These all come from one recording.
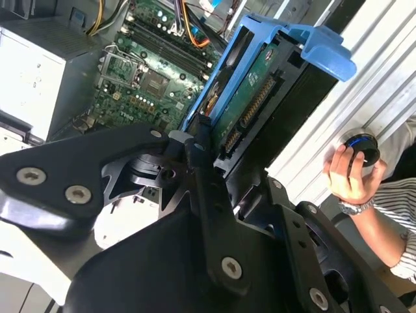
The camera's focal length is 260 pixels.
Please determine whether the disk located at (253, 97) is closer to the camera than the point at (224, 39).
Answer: Yes
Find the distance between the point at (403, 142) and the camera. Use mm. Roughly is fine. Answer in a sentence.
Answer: The point at (403, 142) lies at roughly 718 millimetres from the camera.
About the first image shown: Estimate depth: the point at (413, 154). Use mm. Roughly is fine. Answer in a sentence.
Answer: The point at (413, 154) lies at roughly 720 millimetres from the camera.
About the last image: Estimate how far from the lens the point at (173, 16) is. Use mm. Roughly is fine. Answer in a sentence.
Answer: As far as I can tell, the point at (173, 16) is 405 millimetres from the camera.
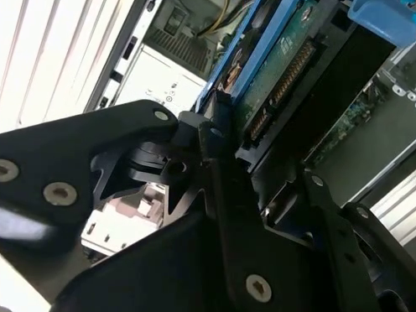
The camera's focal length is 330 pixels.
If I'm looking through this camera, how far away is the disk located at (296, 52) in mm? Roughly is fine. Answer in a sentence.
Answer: In this image, the depth of the disk located at (296, 52) is roughly 115 millimetres.
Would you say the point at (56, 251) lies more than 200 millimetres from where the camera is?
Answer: No
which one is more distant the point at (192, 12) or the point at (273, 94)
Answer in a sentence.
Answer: Between the point at (192, 12) and the point at (273, 94), the more distant from the lens is the point at (192, 12).
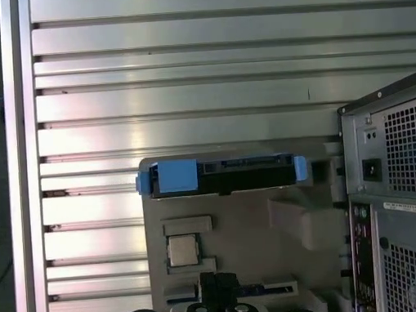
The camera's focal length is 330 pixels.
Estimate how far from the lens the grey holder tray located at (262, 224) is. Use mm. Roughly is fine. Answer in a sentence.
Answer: From where the picture was taken, the grey holder tray located at (262, 224) is about 373 millimetres away.
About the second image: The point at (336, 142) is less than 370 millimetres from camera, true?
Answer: No
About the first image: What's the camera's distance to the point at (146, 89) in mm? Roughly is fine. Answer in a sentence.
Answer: The camera depth at the point at (146, 89) is 469 millimetres.
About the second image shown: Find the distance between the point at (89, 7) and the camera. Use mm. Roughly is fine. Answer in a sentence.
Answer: From where the picture was taken, the point at (89, 7) is about 483 millimetres away.
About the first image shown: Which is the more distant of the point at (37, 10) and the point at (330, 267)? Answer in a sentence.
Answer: Ranking the point at (37, 10) and the point at (330, 267) by depth, the farther comes out as the point at (37, 10).
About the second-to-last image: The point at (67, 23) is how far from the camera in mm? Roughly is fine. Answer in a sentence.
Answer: The point at (67, 23) appears at a camera distance of 498 millimetres.
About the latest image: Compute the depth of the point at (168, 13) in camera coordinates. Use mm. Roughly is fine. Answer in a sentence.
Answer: The point at (168, 13) lies at roughly 391 millimetres from the camera.
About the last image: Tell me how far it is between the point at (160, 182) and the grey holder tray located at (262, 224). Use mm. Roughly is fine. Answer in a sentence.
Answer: Measured in 3D, the distance from the point at (160, 182) to the grey holder tray located at (262, 224) is 192 millimetres.
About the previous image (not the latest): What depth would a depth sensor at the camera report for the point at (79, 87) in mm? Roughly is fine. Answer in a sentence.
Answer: The point at (79, 87) lies at roughly 554 millimetres from the camera.
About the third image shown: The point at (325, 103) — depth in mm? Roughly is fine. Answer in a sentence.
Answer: The z-distance from the camera to the point at (325, 103) is 396 millimetres.
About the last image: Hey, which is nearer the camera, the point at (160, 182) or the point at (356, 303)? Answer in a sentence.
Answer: Between the point at (160, 182) and the point at (356, 303), the one that comes first in depth is the point at (160, 182).
